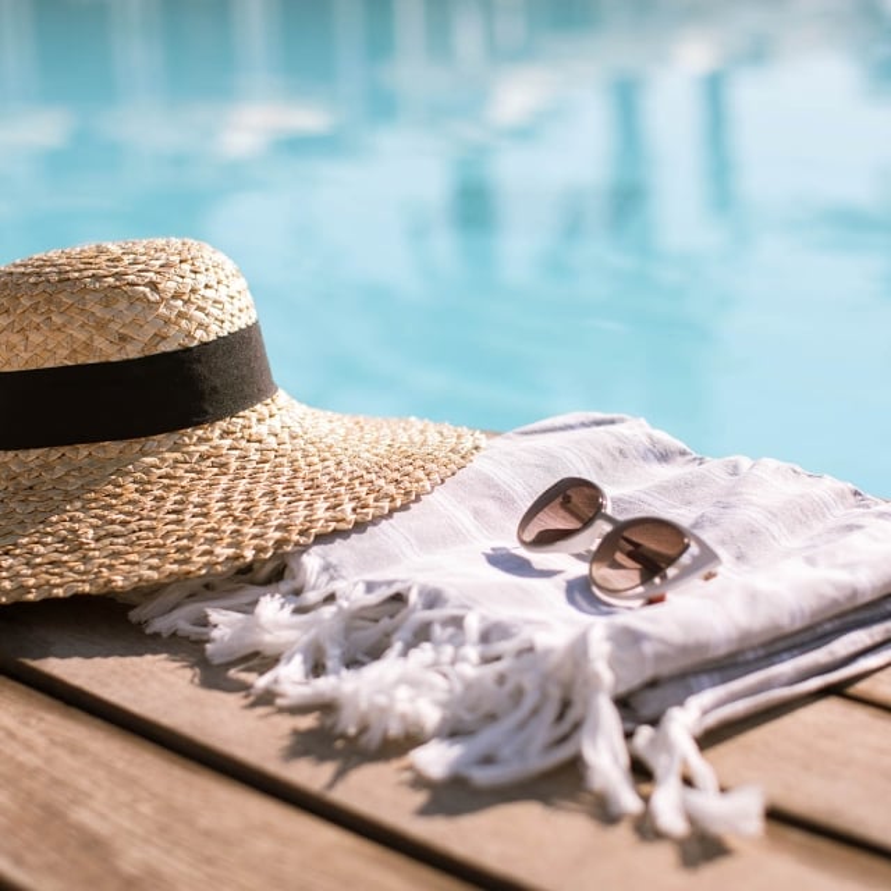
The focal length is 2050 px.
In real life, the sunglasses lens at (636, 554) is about 0.06 m long.
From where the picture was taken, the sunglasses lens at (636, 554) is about 1.26 m away.
